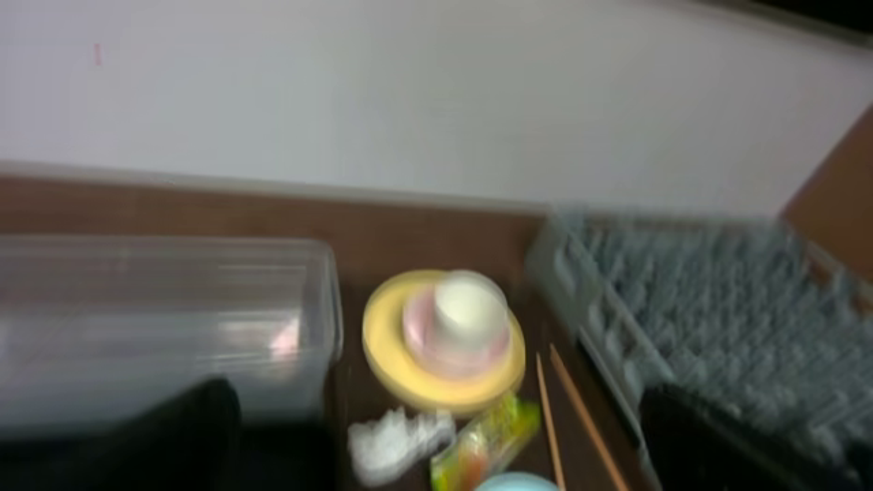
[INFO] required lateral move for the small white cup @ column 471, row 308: right
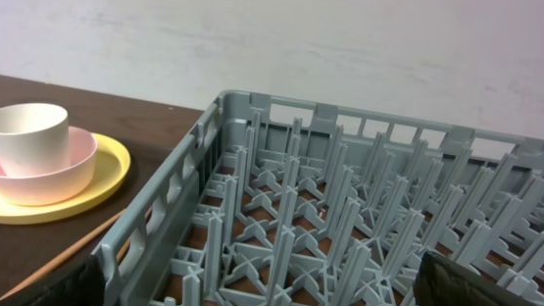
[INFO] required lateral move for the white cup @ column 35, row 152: left
